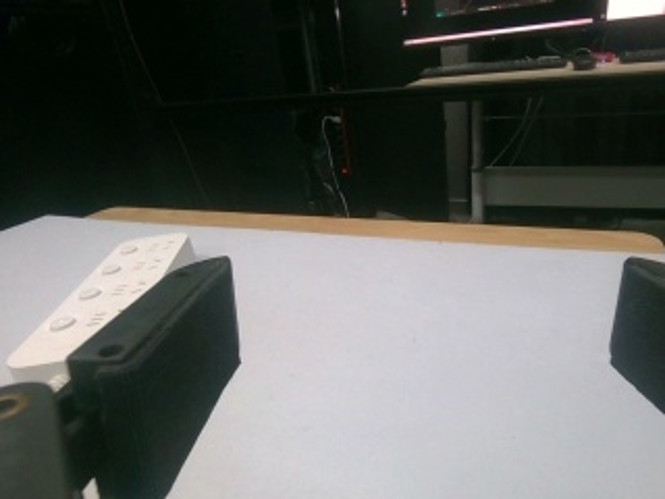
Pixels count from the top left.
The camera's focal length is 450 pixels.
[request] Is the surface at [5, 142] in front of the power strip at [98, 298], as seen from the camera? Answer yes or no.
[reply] No.
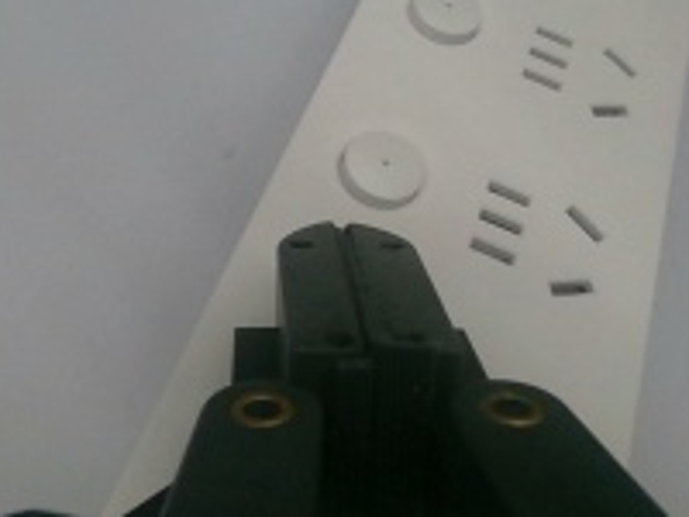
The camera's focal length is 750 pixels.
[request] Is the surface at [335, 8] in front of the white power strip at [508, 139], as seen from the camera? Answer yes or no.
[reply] No.
